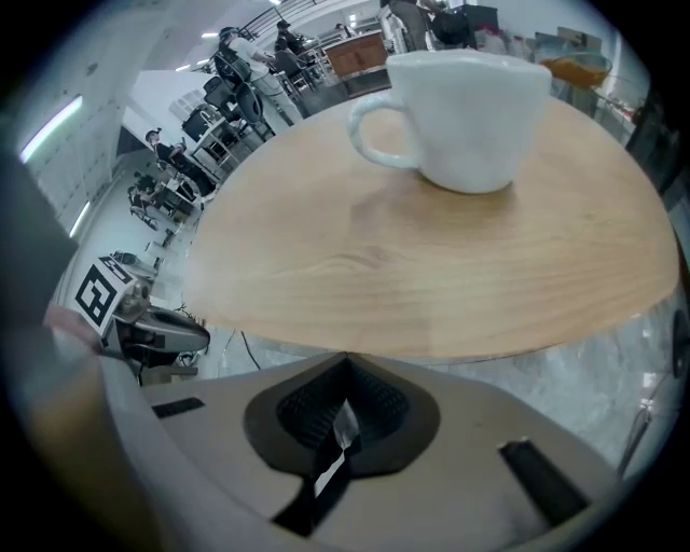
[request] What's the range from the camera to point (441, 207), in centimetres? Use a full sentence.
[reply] The depth of point (441, 207) is 11.0 cm.
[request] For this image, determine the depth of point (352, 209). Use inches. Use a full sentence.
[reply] Looking through the camera, point (352, 209) is about 5.7 in away.
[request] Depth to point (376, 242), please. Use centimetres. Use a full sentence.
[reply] From the viewpoint of this photo, point (376, 242) is 12.3 cm away.
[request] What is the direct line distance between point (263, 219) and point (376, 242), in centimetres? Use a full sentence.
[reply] The estimated distance from point (376, 242) to point (263, 219) is 16.0 cm.
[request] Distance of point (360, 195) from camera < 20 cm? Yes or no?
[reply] yes
